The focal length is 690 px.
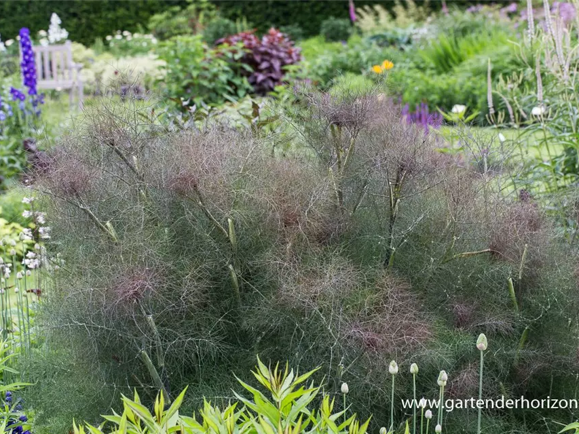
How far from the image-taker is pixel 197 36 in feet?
29.7

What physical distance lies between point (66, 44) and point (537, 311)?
10.4 meters

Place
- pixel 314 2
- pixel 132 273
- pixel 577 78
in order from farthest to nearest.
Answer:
pixel 314 2
pixel 577 78
pixel 132 273

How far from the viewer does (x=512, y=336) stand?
2421mm

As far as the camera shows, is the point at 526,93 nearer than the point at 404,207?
No

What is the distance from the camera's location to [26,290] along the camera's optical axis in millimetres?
2952

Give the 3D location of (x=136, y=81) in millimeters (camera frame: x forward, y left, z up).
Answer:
(2811, 624, 556)

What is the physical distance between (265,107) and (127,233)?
1334 millimetres

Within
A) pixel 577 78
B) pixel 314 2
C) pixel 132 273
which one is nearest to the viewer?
pixel 132 273

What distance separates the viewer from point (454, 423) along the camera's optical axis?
2357 millimetres

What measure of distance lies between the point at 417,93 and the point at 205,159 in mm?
7211

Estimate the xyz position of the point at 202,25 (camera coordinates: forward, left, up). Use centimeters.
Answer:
(1761, 222, 491)

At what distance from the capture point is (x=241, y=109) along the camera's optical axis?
5.49m

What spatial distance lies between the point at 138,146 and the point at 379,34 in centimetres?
1241

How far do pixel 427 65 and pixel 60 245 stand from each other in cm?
937

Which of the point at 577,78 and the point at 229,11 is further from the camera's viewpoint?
the point at 229,11

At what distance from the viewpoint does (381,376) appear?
2183 millimetres

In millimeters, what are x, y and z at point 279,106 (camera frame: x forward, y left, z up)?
(3199, 47, 516)

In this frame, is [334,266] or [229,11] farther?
[229,11]

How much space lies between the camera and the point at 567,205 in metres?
2.87

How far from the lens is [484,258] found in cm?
251

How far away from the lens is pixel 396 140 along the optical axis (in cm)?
246

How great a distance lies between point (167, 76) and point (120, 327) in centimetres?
698
